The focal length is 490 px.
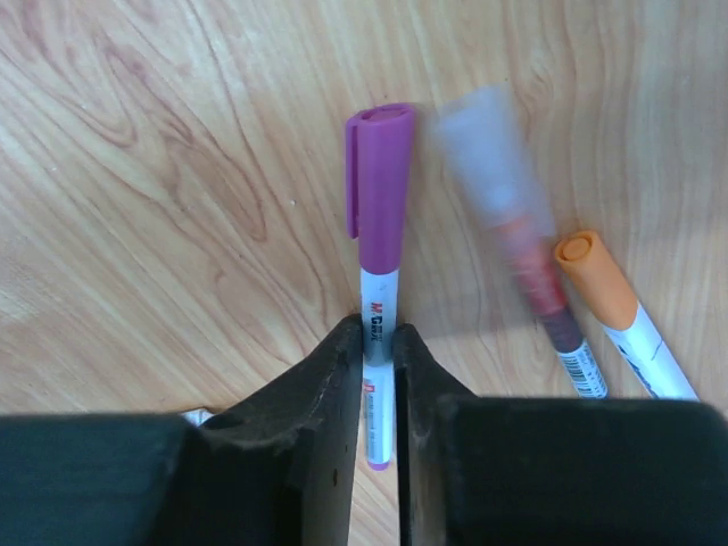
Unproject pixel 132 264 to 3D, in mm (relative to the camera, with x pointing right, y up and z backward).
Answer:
(-63, 2, -137)

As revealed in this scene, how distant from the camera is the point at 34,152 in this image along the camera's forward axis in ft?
0.381

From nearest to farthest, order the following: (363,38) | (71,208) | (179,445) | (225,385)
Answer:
(179,445), (363,38), (71,208), (225,385)

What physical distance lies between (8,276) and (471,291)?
0.425ft

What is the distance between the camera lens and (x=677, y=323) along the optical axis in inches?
5.74

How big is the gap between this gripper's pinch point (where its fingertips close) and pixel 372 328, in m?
0.011

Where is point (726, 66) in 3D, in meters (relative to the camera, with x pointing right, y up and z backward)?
(0.076, 0.043, -0.097)

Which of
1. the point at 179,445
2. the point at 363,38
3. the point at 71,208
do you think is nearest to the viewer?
the point at 179,445

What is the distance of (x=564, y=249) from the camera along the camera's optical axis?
12.5cm

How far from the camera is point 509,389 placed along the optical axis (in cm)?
16.9

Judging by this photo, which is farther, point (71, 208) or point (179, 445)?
point (71, 208)

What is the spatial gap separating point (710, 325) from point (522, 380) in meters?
0.061

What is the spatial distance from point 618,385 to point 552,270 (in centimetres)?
6.5

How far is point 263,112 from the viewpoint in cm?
10.7

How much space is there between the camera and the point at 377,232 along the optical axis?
118 mm

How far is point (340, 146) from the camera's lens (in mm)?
112

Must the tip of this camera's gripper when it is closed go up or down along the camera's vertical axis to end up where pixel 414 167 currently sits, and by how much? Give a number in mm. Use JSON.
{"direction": "up", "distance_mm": 42}

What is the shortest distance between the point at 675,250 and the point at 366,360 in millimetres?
92

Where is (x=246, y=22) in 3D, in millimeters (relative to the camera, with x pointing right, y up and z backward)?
(-23, 49, -96)

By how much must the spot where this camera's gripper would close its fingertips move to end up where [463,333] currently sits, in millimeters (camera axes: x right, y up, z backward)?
(27, -2, -2)

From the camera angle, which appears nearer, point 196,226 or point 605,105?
point 605,105

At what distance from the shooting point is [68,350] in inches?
6.34

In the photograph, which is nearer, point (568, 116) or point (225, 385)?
point (568, 116)

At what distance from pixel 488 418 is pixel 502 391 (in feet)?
0.479

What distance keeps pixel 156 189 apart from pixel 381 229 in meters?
0.055

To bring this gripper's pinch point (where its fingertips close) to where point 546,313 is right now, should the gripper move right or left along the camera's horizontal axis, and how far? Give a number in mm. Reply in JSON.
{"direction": "right", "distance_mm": 48}

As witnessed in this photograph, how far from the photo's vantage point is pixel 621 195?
118 mm
